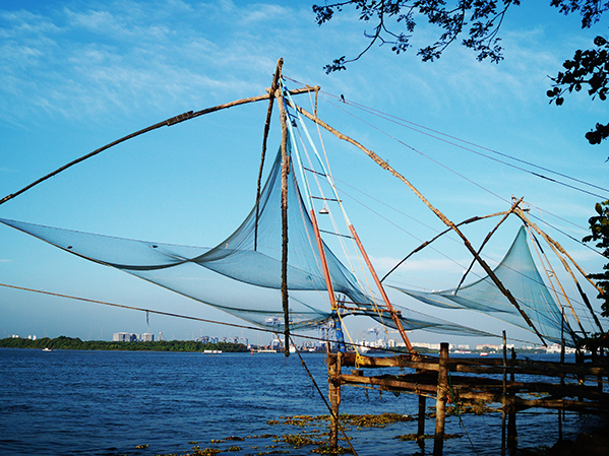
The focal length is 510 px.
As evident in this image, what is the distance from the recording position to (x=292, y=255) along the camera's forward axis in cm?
909

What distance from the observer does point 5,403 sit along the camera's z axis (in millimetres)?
21299

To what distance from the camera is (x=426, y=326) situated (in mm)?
9969

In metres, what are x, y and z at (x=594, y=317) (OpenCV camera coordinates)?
(5.98, 1.85, 10.46)

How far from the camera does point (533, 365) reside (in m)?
7.48

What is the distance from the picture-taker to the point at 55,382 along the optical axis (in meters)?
33.4

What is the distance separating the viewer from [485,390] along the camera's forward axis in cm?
796

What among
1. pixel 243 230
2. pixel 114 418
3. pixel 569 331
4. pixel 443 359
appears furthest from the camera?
pixel 114 418

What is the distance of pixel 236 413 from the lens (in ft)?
62.6

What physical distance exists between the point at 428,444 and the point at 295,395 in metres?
17.2

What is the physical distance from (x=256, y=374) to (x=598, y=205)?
1898 inches

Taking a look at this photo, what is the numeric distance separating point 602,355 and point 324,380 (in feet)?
107

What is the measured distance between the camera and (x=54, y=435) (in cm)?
1426

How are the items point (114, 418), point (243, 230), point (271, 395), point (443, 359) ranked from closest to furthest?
1. point (443, 359)
2. point (243, 230)
3. point (114, 418)
4. point (271, 395)

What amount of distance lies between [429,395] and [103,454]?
7570 millimetres

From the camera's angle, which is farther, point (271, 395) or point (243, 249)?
point (271, 395)

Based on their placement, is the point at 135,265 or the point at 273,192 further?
the point at 273,192

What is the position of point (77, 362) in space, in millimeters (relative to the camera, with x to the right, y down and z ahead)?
(-31414, 18609, 70396)

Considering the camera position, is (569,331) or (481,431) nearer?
(569,331)

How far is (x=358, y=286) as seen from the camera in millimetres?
9458

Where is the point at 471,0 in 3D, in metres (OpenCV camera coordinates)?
(1.90, -2.60, 5.79)

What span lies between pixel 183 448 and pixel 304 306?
526 cm

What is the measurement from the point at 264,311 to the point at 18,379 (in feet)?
110
